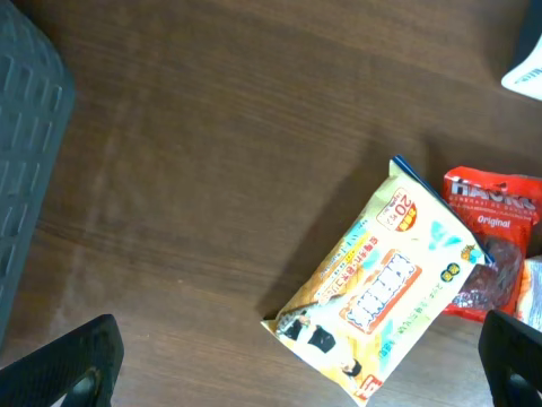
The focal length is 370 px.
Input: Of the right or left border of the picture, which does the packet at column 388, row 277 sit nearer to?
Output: right
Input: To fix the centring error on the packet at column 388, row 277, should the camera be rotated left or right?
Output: right
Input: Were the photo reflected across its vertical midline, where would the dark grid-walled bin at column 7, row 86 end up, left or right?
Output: right
